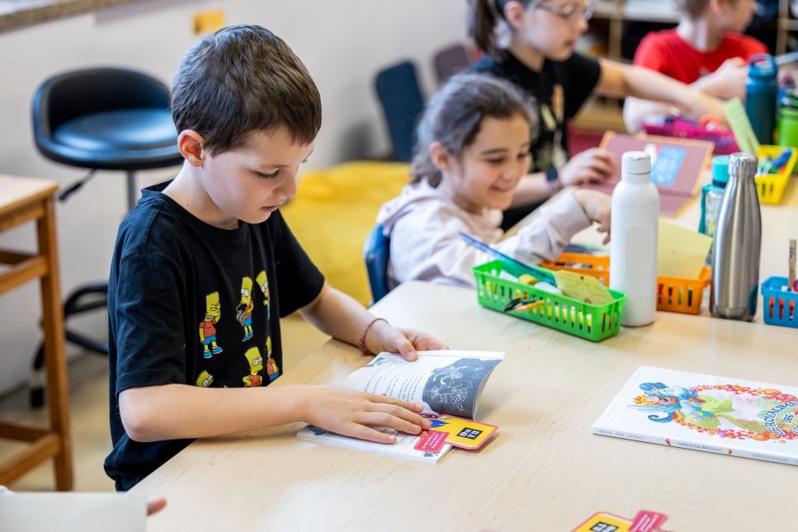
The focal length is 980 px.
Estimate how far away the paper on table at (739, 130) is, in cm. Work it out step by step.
Edge pixels: (732, 98), (756, 156)
True size ≈ 13.9 cm
Size in pixels = √((756 − 732)² + (156 − 98)²) = 63 px
Depth = focal length × true size / size in pixels = 980 × 13.9 / 63 = 216.2 cm
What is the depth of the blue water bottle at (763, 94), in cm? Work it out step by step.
Edge pixels: (763, 54), (759, 143)
True size ≈ 21.1 cm
Size in pixels = √((763 − 759)² + (143 − 54)²) = 89 px
Depth = focal length × true size / size in pixels = 980 × 21.1 / 89 = 232.3 cm
